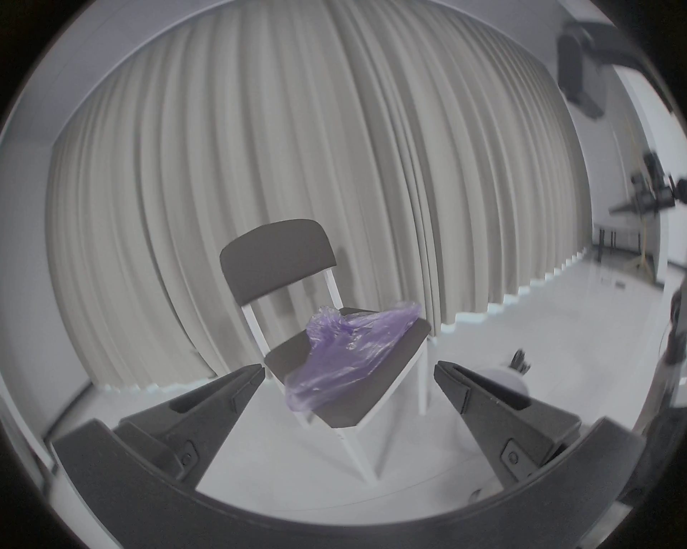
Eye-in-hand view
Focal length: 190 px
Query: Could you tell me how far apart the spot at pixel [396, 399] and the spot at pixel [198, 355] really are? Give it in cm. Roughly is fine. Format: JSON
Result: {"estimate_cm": 120}
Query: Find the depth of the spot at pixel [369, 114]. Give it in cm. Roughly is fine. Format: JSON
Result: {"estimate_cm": 79}
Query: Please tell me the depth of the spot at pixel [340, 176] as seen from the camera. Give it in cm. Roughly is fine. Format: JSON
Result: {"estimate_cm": 80}
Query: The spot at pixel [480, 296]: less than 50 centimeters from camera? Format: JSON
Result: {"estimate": false}
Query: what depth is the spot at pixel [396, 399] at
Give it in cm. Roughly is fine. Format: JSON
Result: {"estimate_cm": 71}
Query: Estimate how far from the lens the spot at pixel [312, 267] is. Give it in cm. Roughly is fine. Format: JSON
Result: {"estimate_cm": 65}
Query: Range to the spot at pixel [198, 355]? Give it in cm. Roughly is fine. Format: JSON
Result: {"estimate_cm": 95}
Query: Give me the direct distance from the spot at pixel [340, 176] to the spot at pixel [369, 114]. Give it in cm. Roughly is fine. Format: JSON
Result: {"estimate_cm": 43}
